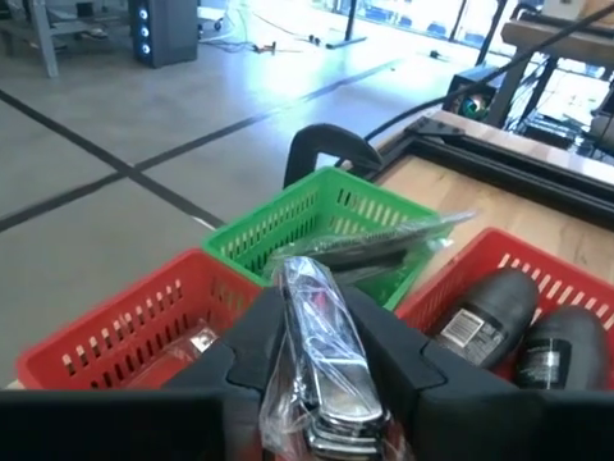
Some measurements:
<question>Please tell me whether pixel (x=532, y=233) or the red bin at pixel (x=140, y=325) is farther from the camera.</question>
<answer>Pixel (x=532, y=233)</answer>
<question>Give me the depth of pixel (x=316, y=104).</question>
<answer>9.9 feet</answer>
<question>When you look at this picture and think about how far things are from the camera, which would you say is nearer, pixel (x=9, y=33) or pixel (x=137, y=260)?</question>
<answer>Pixel (x=137, y=260)</answer>
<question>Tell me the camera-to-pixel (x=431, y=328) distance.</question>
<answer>0.9 feet</answer>
